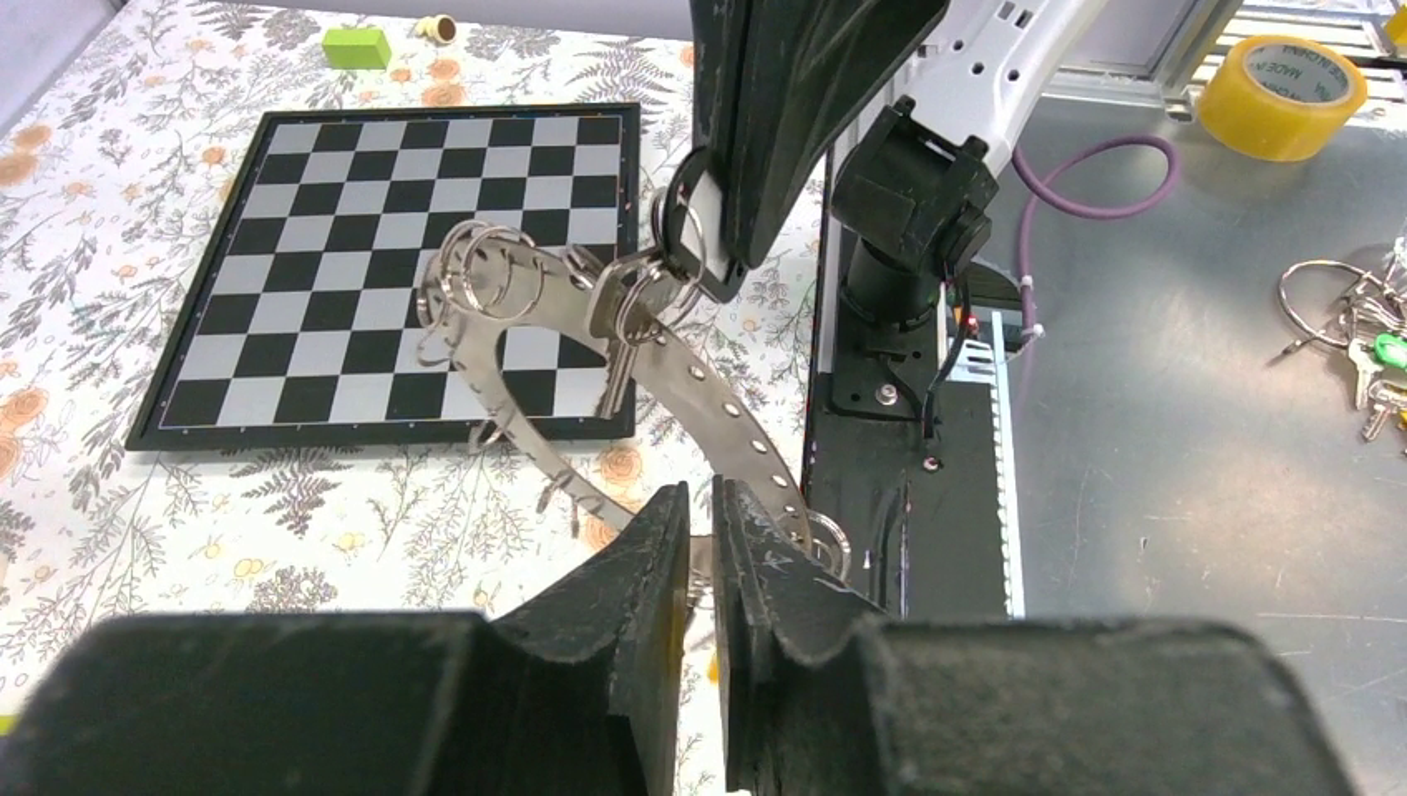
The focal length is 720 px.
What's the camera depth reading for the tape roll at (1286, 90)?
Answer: 60.3 cm
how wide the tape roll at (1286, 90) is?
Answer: 10.2 cm
